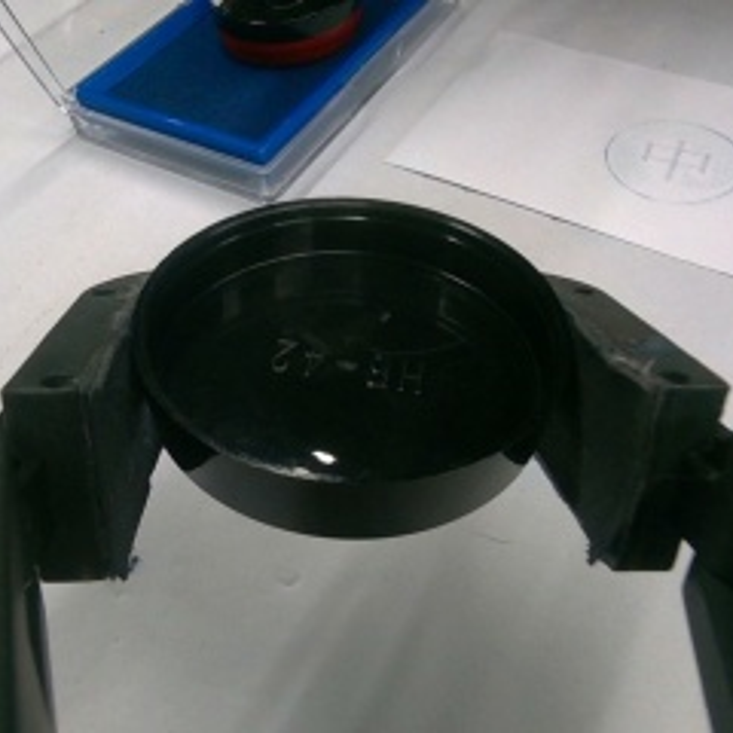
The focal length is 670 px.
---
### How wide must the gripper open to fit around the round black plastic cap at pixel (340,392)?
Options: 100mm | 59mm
59mm

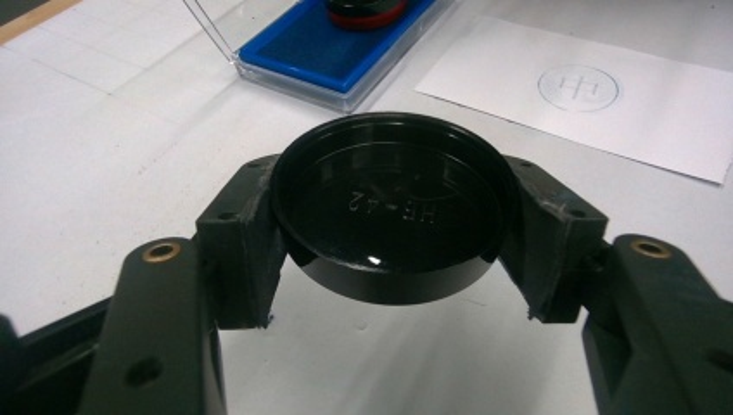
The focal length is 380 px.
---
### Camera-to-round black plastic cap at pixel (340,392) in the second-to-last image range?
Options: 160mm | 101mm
101mm

